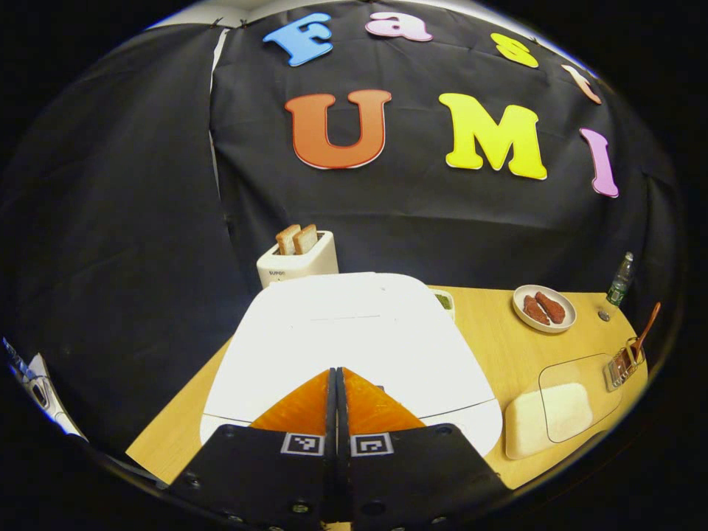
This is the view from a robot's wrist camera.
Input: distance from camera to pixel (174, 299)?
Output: Close to 0.600 metres.
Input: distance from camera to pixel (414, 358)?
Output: Close to 0.191 metres.
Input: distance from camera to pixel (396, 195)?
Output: Close to 0.667 metres.
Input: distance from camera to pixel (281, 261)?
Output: Close to 0.475 metres.
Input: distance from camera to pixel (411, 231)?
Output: Close to 0.708 metres.
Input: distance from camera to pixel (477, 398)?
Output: Close to 0.137 metres.
